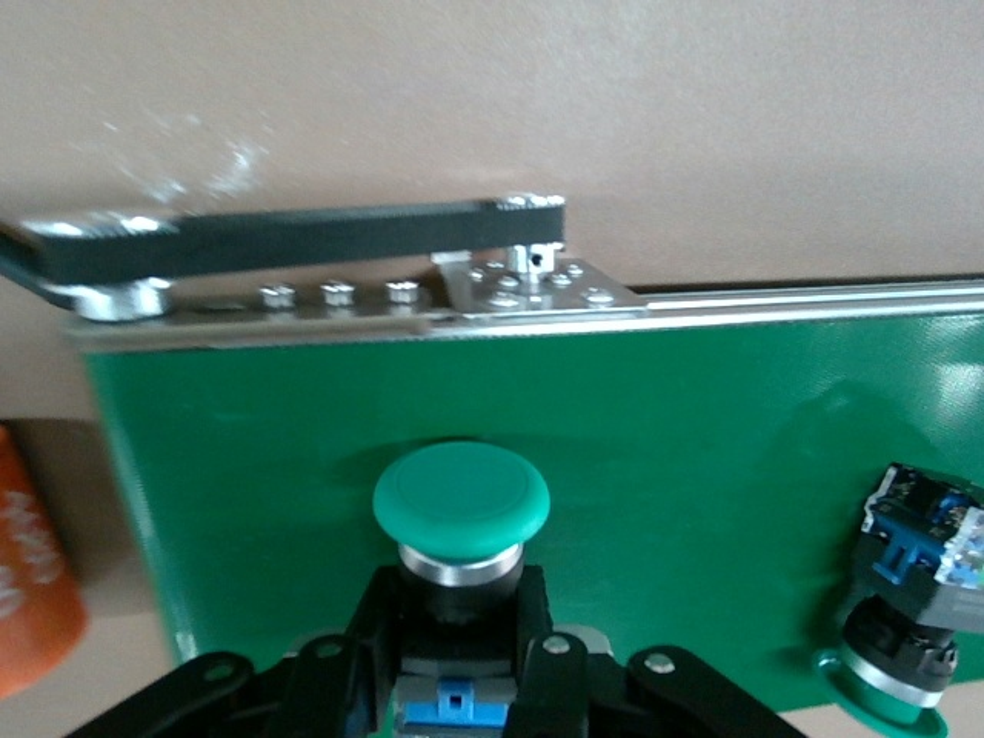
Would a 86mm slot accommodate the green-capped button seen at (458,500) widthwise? Yep
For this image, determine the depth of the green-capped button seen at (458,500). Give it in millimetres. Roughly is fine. 133
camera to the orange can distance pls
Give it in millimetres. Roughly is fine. 197
